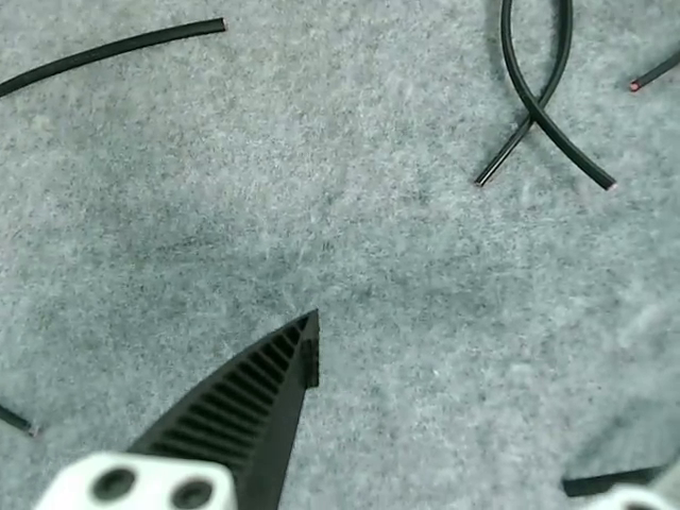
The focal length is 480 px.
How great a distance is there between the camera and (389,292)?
0.173 m

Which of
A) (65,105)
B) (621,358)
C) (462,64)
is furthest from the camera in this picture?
(65,105)

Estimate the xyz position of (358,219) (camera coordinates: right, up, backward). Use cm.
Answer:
(0.7, 1.3, -18.0)

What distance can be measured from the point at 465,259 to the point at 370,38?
9.4 cm

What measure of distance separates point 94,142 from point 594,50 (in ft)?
0.670

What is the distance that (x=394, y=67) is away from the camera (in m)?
0.184

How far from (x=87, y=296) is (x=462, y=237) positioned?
15.6 cm

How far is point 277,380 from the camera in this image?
10.7 centimetres

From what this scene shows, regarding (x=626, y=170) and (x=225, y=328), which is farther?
(x=225, y=328)

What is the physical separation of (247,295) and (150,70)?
0.110 meters

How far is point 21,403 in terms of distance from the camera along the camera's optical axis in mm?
206

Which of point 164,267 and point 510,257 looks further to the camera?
point 164,267

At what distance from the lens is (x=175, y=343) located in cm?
19.2

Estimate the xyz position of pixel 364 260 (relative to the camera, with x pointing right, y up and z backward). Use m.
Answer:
(0.010, -0.002, -0.177)

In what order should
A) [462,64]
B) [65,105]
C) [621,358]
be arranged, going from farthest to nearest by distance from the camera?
[65,105] → [462,64] → [621,358]

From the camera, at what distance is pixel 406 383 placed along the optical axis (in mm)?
166

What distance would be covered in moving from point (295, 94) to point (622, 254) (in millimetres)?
132

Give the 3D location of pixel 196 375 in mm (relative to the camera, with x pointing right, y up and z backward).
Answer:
(-56, -47, -188)

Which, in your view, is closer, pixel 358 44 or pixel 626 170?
pixel 626 170

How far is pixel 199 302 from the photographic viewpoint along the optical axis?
0.629ft

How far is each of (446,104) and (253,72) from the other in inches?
3.17

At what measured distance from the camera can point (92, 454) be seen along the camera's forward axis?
0.195m

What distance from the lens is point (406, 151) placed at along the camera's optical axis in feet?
0.586
